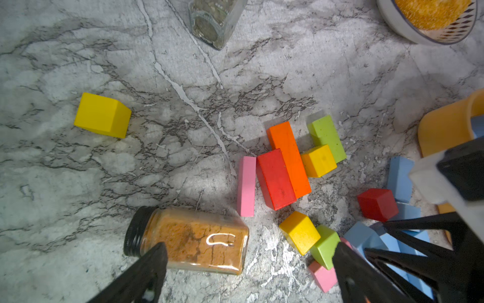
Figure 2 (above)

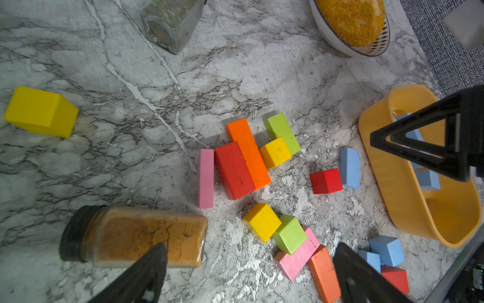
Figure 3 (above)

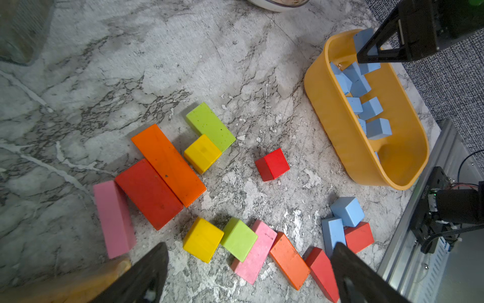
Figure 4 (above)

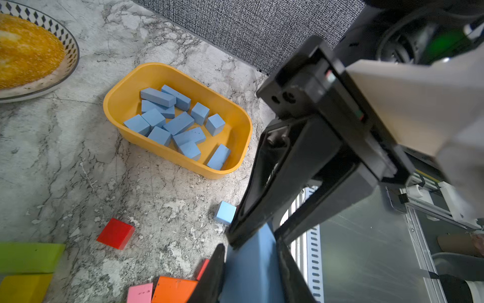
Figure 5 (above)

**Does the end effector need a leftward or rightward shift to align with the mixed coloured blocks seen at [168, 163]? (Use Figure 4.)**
To center on the mixed coloured blocks seen at [168, 163], the arm must translate left.

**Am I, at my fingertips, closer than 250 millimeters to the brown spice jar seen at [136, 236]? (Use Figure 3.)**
yes

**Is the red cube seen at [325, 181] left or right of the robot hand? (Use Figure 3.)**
To grasp the red cube seen at [325, 181], the jaws have to slide right.

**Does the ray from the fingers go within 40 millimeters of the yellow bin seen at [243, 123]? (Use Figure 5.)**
yes

